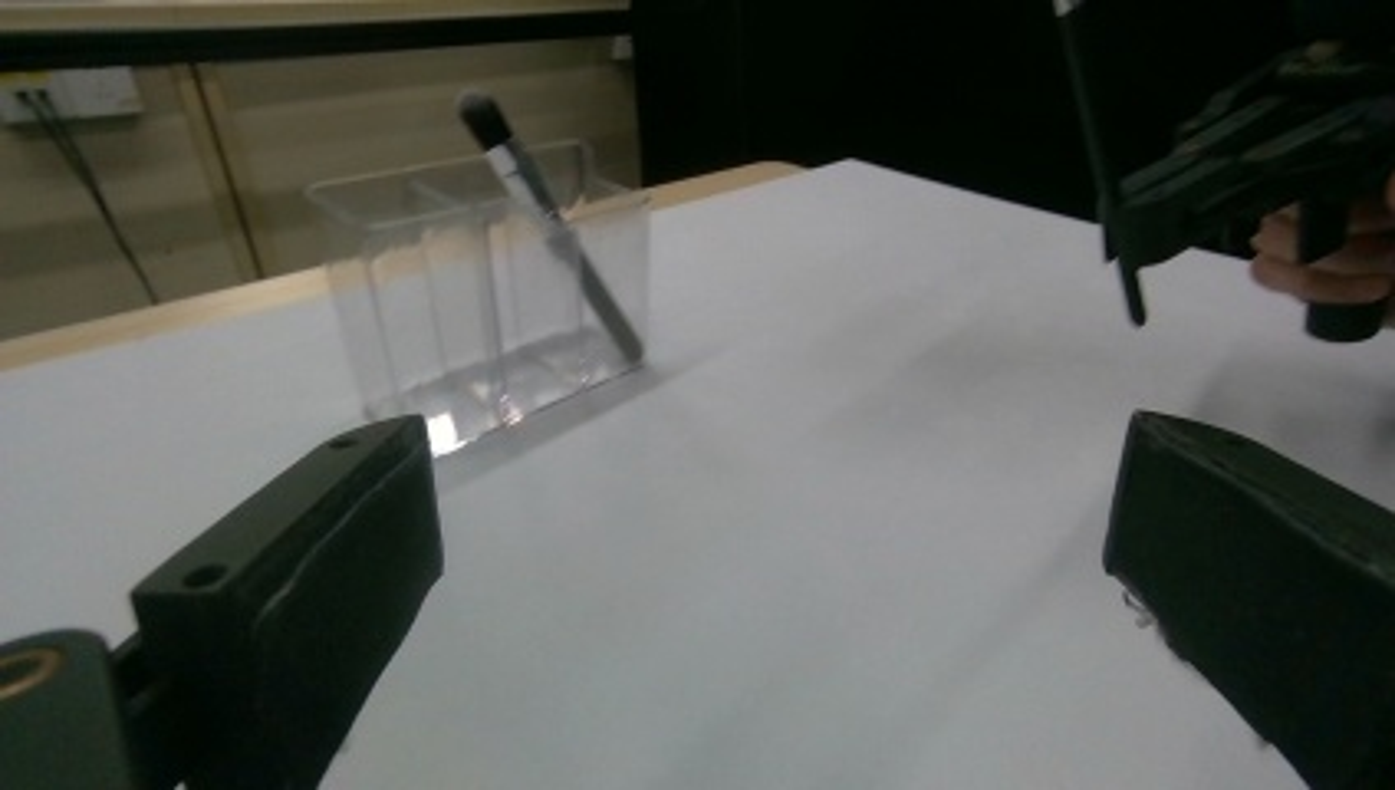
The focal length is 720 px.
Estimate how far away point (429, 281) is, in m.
0.26
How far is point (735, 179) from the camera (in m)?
0.72
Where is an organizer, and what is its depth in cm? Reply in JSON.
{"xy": [478, 334], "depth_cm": 28.2}
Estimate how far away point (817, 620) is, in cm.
23.1
